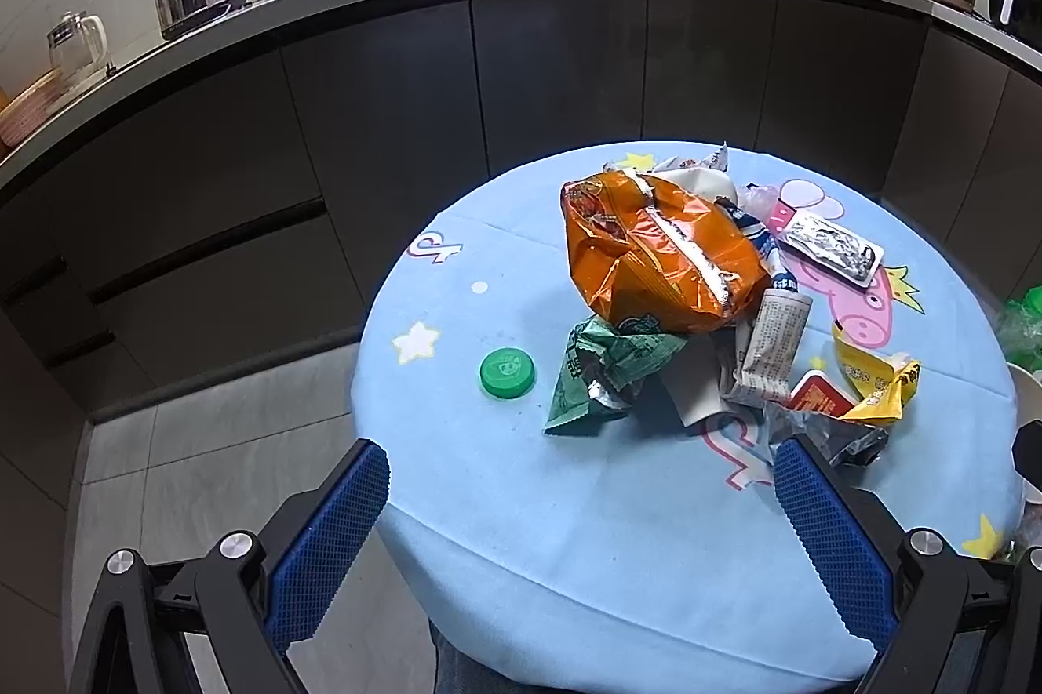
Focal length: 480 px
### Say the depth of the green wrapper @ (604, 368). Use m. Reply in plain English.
The distance between the lens and the green wrapper @ (604, 368) is 0.256 m.

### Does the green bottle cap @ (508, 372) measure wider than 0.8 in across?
yes

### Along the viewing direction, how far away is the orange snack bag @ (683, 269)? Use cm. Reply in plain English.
The orange snack bag @ (683, 269) is at a depth of 28.9 cm.

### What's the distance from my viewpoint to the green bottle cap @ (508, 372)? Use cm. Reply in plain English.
Relative to the camera, the green bottle cap @ (508, 372) sits at a depth of 31.4 cm.

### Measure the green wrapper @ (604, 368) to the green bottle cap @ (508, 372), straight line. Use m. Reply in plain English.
The real-world distance between the green wrapper @ (604, 368) and the green bottle cap @ (508, 372) is approximately 0.085 m.

